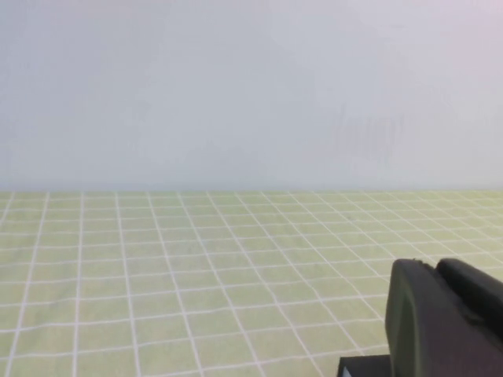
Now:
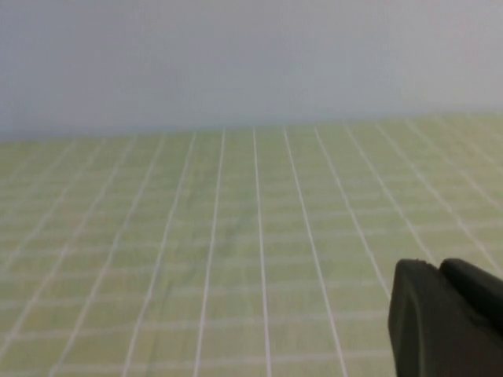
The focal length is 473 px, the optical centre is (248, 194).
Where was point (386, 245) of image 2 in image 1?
[207, 325]
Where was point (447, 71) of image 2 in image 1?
[271, 157]
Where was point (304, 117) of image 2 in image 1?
[138, 188]
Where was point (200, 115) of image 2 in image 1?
[22, 179]
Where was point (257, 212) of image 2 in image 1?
[75, 290]
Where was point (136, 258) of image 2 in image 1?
out of view
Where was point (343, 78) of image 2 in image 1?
[178, 153]
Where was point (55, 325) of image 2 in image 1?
out of view
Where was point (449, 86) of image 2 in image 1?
[273, 169]
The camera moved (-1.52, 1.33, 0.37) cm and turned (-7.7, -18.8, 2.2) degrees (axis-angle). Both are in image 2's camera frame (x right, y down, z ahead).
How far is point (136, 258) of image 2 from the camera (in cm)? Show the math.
Match in image 1: out of view, so can't triangulate
Depth ≈ 44.7 cm
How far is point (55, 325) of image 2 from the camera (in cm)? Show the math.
Match in image 1: out of view, so can't triangulate
Depth ≈ 37.1 cm
